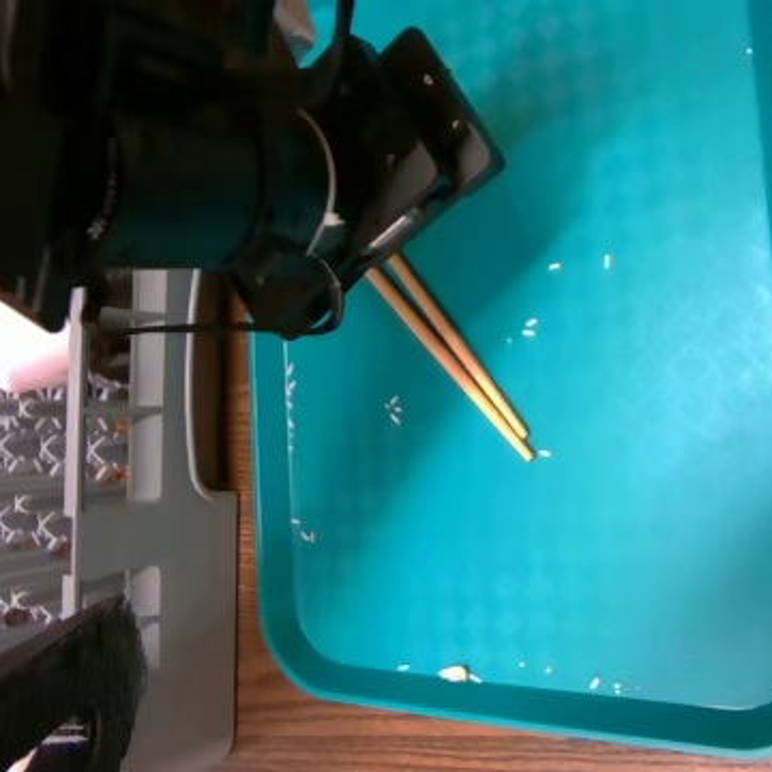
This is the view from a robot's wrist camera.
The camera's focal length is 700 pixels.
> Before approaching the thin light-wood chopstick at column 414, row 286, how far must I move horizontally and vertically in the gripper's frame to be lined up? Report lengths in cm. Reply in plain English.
The alignment correction needed for the thin light-wood chopstick at column 414, row 286 in gripper coordinates is 3.2 centimetres to the left and 3.6 centimetres down.
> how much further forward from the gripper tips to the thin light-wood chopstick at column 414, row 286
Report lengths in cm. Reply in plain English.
Counting only the direction the gripper points, the thin light-wood chopstick at column 414, row 286 is ahead of the jaw tips by 28.6 centimetres.
